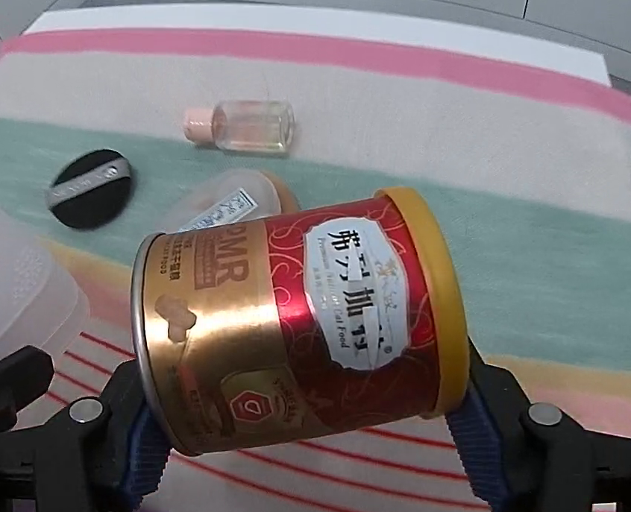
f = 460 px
If I'm looking through this camera, how far away is pixel (615, 127) in centimeters? Digits only.
Answer: 24.0
If I'm looking through this camera, how far away is pixel (491, 266) in centimeters? Digits only.
Answer: 20.9
If I'm looking through this camera, how far away is pixel (390, 219) in centimeters? Digits only.
Answer: 8.9
If I'm looking through this camera, how far away is pixel (291, 411) in centimeters? Digits only.
Answer: 8.4
